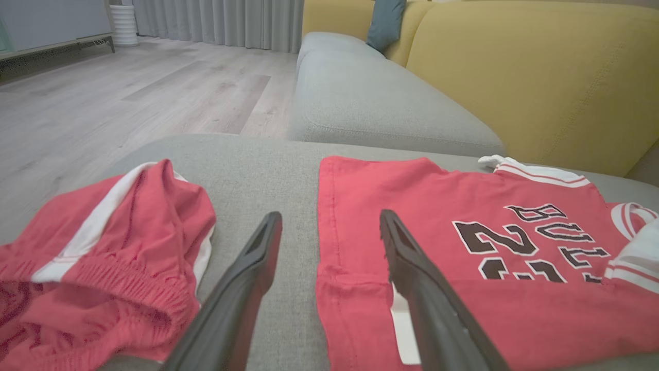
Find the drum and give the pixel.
not in frame
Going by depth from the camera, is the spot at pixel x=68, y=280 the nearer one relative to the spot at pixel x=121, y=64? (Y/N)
Y
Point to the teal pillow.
x=385, y=23
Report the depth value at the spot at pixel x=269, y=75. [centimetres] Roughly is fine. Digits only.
221
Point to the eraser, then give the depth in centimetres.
not in view
